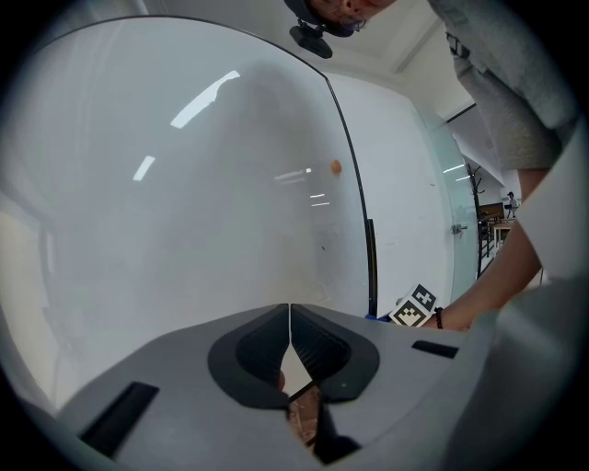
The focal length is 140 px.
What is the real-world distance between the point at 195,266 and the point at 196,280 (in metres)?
0.014

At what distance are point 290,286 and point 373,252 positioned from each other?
11.51 inches

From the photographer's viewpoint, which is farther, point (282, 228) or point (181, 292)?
point (282, 228)

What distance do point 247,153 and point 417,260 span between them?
1.163 meters

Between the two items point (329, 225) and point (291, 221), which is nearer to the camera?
point (291, 221)

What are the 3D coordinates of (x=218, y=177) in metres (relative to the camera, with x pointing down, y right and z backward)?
(-0.067, -0.085, -0.140)

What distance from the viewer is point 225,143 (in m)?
0.144

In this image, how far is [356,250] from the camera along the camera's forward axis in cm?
31.9

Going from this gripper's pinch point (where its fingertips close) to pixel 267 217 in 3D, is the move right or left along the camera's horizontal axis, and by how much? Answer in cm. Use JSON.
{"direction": "left", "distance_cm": 4.2}

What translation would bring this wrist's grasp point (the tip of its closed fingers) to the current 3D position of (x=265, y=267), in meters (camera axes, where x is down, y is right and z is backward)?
(-0.014, -0.043, -0.061)

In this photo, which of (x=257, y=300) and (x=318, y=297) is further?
(x=318, y=297)

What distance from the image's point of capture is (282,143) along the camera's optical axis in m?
0.197

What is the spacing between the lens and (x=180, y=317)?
106mm

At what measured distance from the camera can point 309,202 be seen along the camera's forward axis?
22.6 centimetres

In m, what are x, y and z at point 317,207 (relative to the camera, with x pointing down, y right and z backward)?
(-0.051, 0.043, -0.238)

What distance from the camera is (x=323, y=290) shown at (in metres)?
0.237

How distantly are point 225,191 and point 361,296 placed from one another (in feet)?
1.258

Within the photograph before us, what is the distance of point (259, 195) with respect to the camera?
171mm

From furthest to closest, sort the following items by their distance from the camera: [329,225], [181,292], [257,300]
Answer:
[329,225] > [257,300] > [181,292]

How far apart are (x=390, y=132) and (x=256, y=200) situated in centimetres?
121.1

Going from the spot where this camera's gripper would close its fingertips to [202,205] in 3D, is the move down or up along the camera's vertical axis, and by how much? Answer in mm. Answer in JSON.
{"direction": "up", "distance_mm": 86}

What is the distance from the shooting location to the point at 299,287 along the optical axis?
0.667ft

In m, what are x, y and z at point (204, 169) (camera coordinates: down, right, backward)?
(-0.074, -0.098, -0.130)

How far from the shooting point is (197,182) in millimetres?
125

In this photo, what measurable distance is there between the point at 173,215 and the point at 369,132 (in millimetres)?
1109

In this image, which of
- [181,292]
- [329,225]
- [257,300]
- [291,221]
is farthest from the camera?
[329,225]

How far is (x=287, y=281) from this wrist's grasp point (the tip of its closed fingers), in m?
0.083
